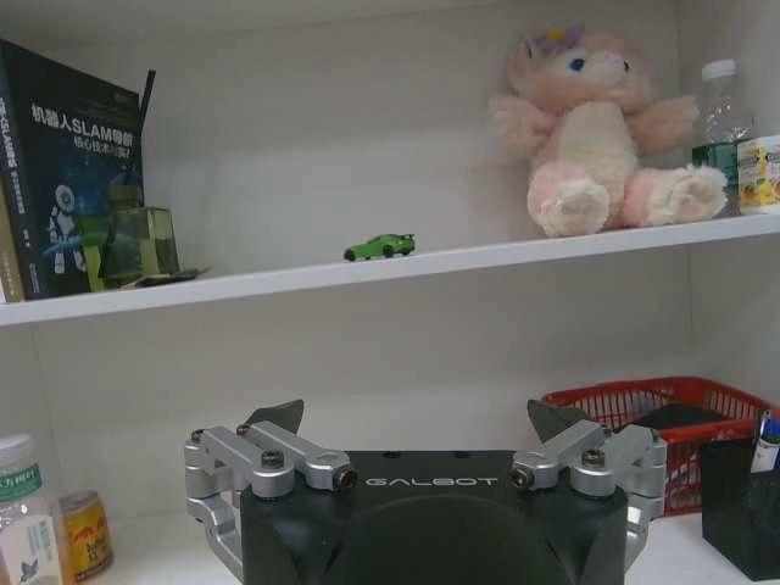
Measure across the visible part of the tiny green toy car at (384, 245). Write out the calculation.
Physical span ≈ 7.8 cm
Edge pixels: (345, 251), (414, 242)
Span in pixels = sqrt((414 - 345)^2 + (251 - 242)^2) = 70 px
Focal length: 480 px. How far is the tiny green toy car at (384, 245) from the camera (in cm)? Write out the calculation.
Depth = focal length * physical span / span in pixels = 480 * 7.8 / 70 = 53.5 cm
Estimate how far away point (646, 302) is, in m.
0.71
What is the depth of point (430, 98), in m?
0.66
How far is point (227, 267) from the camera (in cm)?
68.0
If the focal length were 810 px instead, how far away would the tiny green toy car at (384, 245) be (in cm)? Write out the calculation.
Depth = focal length * physical span / span in pixels = 810 * 7.8 / 70 = 90.3 cm
